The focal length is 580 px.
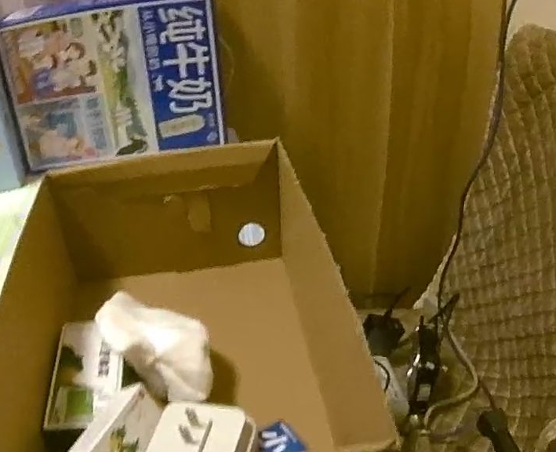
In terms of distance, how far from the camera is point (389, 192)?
1.021 meters

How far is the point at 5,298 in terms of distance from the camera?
1.160 ft

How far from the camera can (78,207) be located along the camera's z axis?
1.705 feet

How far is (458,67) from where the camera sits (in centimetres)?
92.6

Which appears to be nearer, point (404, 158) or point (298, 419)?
point (298, 419)

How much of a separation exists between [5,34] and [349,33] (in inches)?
19.02

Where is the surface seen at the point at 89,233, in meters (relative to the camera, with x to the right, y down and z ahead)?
(-0.177, 0.004, 0.536)

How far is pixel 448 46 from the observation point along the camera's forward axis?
90.3cm

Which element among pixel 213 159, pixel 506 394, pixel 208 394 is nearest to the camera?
pixel 208 394

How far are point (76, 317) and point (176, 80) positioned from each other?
1.168ft

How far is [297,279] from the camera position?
0.509 metres

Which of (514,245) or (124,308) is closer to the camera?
(124,308)

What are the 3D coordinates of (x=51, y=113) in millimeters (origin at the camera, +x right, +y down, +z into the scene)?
(-293, -159, 737)

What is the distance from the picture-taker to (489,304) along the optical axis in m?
0.876

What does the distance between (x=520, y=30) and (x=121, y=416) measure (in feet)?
2.491

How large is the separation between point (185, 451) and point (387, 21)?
734mm

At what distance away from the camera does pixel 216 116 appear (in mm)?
771

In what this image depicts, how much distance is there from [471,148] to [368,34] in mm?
289

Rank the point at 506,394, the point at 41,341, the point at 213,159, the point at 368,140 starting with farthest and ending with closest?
1. the point at 368,140
2. the point at 506,394
3. the point at 213,159
4. the point at 41,341

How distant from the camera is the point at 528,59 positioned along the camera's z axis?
0.761 meters

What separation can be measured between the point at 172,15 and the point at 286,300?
0.388 m

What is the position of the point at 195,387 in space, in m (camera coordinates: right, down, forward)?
(-0.058, 0.114, 0.404)

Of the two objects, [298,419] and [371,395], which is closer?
[371,395]
